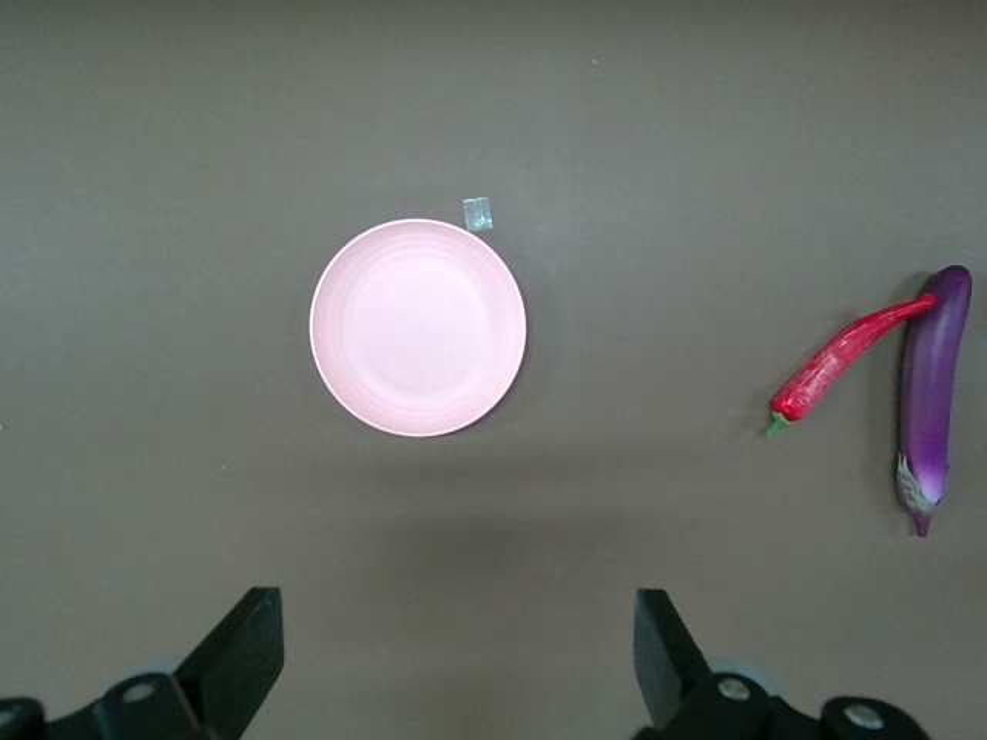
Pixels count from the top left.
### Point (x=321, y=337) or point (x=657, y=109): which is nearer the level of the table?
Point (x=657, y=109).

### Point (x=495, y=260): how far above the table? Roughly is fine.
19 millimetres.

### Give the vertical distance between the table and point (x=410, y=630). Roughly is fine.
0 millimetres.

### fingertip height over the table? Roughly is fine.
407 millimetres.

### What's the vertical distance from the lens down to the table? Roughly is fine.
565 millimetres.

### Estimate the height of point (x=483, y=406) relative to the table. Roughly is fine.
26 millimetres.

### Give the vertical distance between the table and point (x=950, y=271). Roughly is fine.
25 millimetres.

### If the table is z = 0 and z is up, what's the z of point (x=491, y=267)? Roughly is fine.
17 millimetres.

